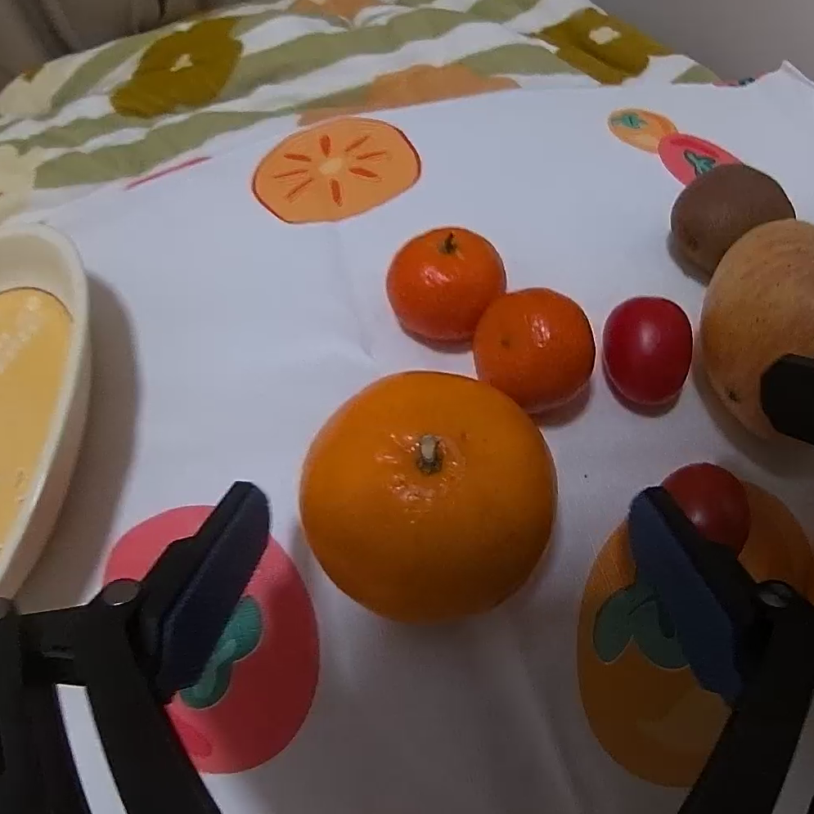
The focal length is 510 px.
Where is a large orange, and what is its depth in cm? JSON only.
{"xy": [428, 496], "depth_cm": 9.4}
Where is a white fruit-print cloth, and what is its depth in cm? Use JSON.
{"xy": [537, 181], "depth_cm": 22.1}
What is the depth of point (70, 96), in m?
0.698
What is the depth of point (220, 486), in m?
0.143
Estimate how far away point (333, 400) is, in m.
0.160
